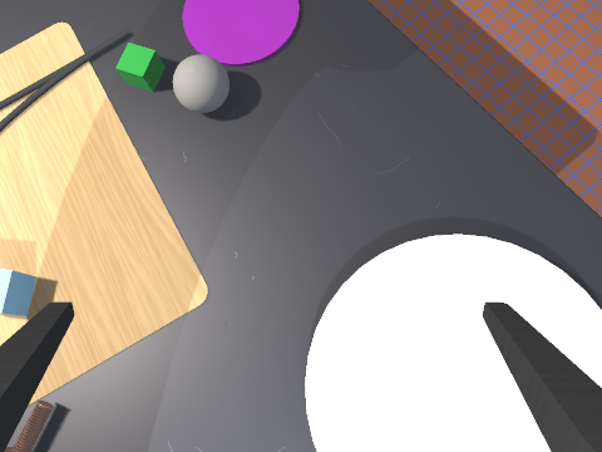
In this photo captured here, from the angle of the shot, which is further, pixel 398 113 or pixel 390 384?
pixel 398 113

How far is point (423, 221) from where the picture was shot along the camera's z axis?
372mm

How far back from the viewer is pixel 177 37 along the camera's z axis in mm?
426

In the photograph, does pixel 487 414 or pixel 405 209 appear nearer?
pixel 487 414

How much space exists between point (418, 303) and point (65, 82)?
1.094 ft

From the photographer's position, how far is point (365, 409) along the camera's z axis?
0.34 metres

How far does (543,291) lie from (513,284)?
0.74 inches

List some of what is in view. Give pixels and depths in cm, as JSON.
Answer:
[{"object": "plate", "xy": [440, 354], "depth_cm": 34.4}, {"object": "coaster", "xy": [240, 28], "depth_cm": 41.9}, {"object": "bolt", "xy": [33, 427], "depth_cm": 34.0}, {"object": "ball", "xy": [201, 83], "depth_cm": 36.9}]

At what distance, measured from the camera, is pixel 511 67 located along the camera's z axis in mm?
1222

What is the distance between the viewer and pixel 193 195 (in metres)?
0.39

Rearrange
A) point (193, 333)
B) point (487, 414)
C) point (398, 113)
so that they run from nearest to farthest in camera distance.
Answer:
point (487, 414)
point (193, 333)
point (398, 113)

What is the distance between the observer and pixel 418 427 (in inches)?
13.16

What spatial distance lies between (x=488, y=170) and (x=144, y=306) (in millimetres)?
270

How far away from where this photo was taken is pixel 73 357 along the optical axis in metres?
0.36

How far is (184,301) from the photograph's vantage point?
36.9cm

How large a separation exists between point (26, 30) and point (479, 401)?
46.5 cm

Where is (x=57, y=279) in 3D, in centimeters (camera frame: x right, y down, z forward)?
(-18.4, 4.0, 38.1)

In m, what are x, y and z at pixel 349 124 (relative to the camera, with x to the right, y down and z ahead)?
(0.037, -0.078, 0.395)
